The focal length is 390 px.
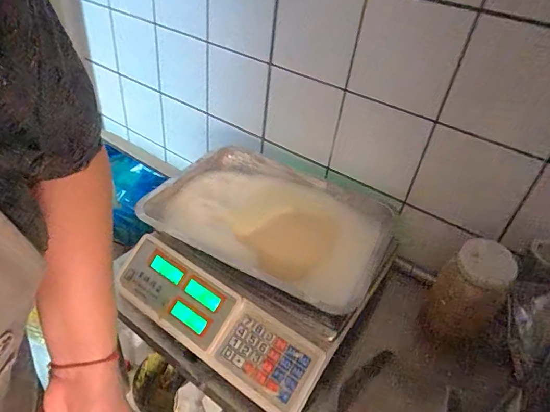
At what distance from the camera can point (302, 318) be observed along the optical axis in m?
0.509

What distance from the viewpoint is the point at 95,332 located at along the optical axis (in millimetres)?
348

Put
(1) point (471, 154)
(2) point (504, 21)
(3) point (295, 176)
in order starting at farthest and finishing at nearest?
(3) point (295, 176) > (1) point (471, 154) > (2) point (504, 21)

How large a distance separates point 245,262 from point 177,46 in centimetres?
54.8

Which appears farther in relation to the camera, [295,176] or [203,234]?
[295,176]

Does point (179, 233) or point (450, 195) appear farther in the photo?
point (450, 195)

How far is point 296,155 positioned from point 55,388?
553mm

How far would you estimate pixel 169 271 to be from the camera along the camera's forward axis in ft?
1.879

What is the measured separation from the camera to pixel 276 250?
551mm

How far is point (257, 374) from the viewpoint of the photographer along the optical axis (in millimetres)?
491

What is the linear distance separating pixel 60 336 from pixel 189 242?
21.3cm

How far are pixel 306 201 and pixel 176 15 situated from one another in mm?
476

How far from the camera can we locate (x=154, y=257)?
1.916ft

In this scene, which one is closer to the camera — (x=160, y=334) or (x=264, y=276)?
(x=264, y=276)

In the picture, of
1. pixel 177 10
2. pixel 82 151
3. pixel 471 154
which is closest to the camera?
pixel 82 151

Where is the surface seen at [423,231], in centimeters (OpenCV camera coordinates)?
(25.4, 4.4, 66.6)

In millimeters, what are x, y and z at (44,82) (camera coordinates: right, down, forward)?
(-160, -86, 269)

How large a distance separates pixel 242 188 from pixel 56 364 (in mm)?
397

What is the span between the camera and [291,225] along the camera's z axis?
595mm

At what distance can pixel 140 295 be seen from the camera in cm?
57.2

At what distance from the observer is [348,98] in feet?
2.151

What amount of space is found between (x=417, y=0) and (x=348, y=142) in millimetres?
251

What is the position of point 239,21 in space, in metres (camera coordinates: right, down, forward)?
(-0.065, -0.341, 0.718)
